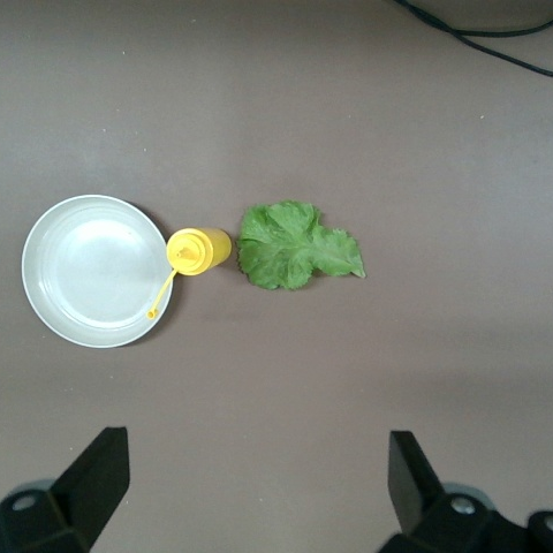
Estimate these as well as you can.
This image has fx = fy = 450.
[request] In which direction, rightward or leftward from the camera, would a sideways sweep of the yellow squeeze bottle at (195,250) bring it into contact with the green lettuce leaf?
A. leftward
B. rightward
[reply] B
[request] Would denying that the green lettuce leaf is to the left of the yellow squeeze bottle at (195,250) be a mistake?
A. yes
B. no
[reply] B
